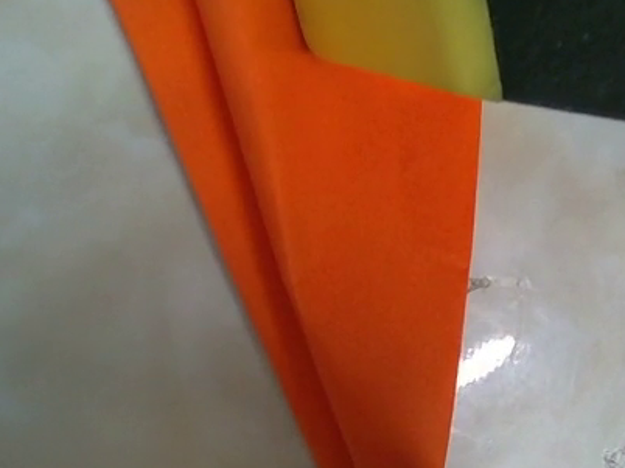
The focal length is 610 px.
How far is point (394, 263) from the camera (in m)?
0.100
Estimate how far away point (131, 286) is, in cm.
8.8
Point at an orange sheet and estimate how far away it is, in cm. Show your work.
Position in the image: (330, 173)
Edges: (241, 294), (474, 191)
Span in the image = √((474 − 241)² + (294 − 191)²) = 255 px
Physical span ≈ 4.2 cm
Depth = focal length × physical span ÷ span in the image = 610 × 4.2 ÷ 255 = 10.0 cm
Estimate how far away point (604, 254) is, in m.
0.119
